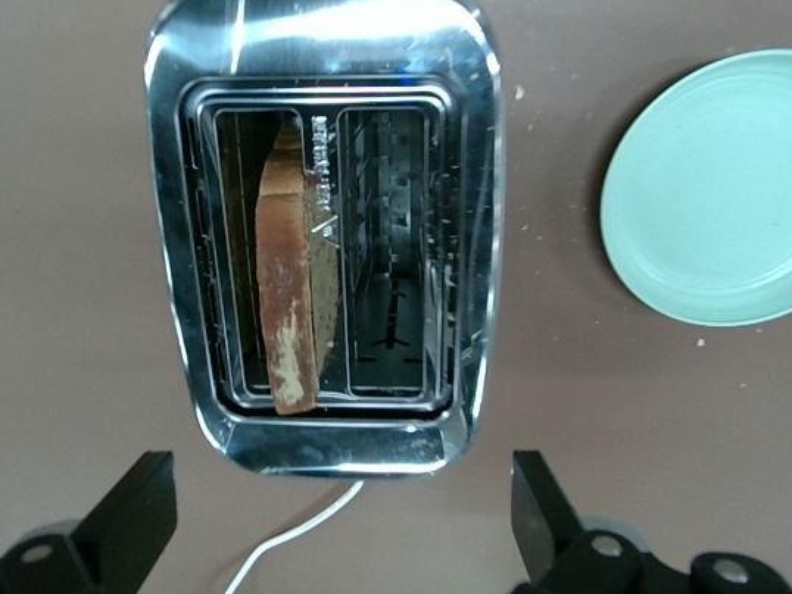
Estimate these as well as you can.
Estimate the gripper-frame move that brings the fingertips to the mint-green plate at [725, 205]. Give it in cm. No need to be exact.
Right by 26 centimetres; up by 7 centimetres; forward by 26 centimetres
The gripper needs to line up with the bread slice at [296, 269]; what side-to-side move does that take (cm)? No need to be exact.
Left by 2 centimetres
By how much should the gripper move forward to bring its tips level with the bread slice at [296, 269] (cm)? No need to be exact.
5 centimetres
